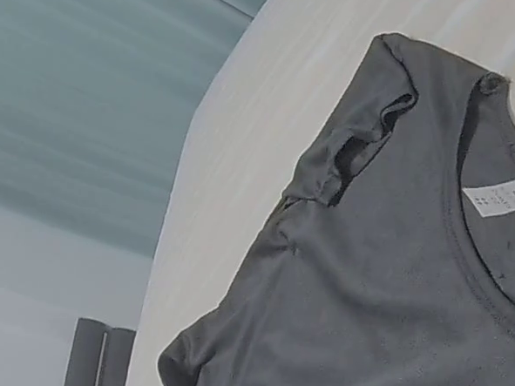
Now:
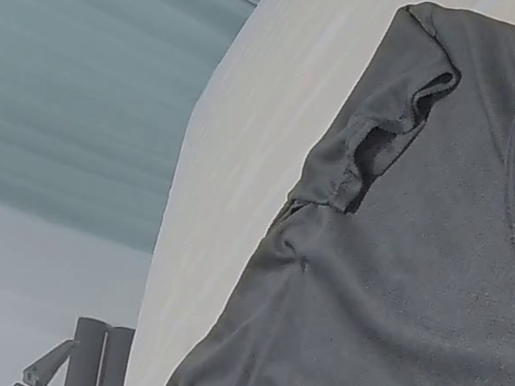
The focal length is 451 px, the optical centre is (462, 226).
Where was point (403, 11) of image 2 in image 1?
[378, 39]
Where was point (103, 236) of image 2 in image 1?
[100, 238]
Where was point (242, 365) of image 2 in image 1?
[241, 337]
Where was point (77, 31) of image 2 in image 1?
[79, 39]
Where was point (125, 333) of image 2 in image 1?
[125, 333]
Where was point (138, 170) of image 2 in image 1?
[136, 173]
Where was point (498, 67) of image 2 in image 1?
[442, 90]
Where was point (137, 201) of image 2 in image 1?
[134, 204]
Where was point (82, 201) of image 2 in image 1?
[81, 204]
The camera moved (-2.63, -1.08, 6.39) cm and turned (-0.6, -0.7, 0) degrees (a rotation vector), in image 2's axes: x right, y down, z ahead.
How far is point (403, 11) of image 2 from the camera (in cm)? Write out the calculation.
Match in image 1: (378, 39)
Lens distortion: too large to triangulate
Estimated depth ≈ 30.6 cm
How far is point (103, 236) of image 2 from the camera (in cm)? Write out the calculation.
Match in image 1: (100, 238)
Lens distortion: too large to triangulate
Estimated depth ≈ 206.0 cm
